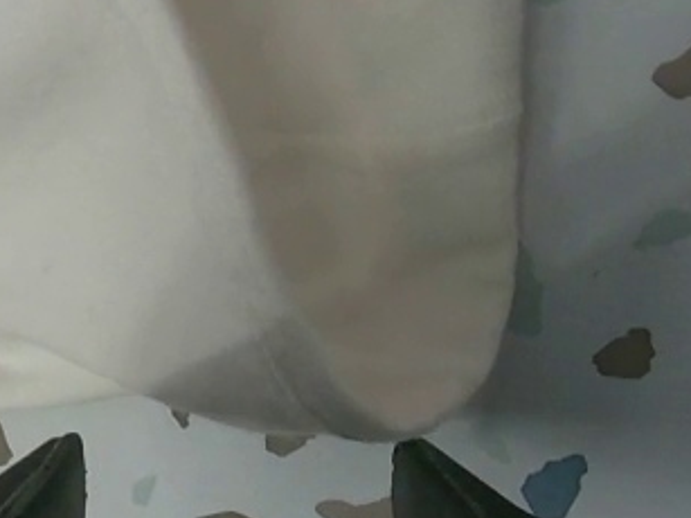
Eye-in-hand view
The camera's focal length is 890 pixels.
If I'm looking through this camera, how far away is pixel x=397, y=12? approximately 133 mm
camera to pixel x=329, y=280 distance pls approximately 138 mm
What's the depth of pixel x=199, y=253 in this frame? approximately 135 mm
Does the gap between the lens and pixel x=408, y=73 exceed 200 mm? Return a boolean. false
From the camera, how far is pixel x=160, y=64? approximately 121 mm
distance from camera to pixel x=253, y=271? approximately 125 mm
